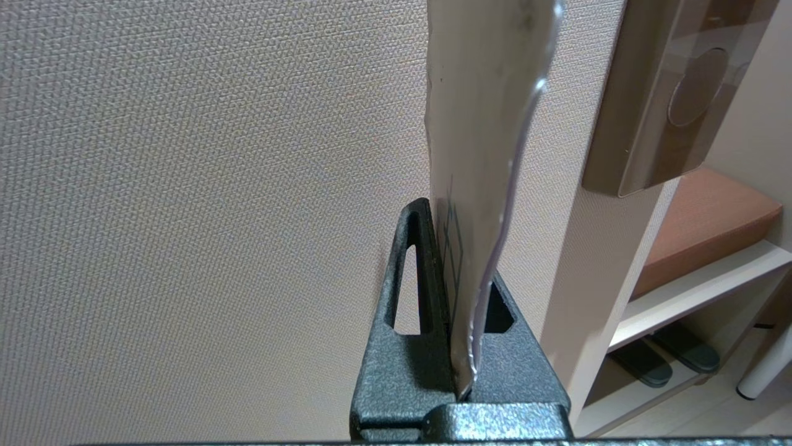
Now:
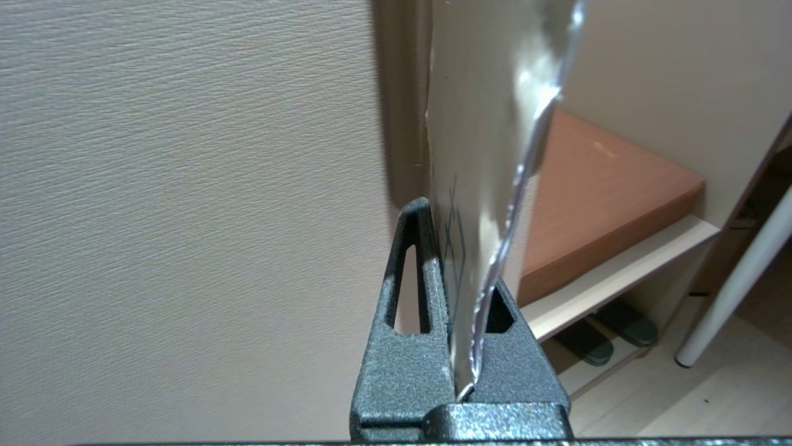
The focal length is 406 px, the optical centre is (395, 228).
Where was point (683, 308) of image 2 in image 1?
[747, 339]
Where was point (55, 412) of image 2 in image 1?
[312, 333]
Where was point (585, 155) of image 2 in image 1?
hidden
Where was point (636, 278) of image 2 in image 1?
[707, 298]
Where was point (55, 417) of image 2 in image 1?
[311, 338]
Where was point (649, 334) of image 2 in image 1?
[710, 360]
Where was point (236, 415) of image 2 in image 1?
hidden
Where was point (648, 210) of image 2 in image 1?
[722, 232]
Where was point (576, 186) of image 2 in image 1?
hidden
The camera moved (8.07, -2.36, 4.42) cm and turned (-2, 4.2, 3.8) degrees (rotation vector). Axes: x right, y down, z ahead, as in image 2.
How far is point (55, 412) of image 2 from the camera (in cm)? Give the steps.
Match in image 1: (312, 333)
Lens distortion: small
With the camera's turn undone = (312, 333) rotated by (2, -4.2, -3.8) degrees = (288, 326)
Parallax in x = 288 - 55 = 233 px
Pixels from centre = 288 - 395 = -107 px
Depth = (focal length · move right - pixels from centre · move ahead) / parallax = (406 · 8.07 - (-107) · 4.42) / 233 = (3276.42 - (-472.94)) / 233 = 3749.36 / 233 = 16.1 cm
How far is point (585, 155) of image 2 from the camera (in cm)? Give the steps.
Match in image 1: hidden, so can't triangulate
Depth by eye ≈ 83.5 cm
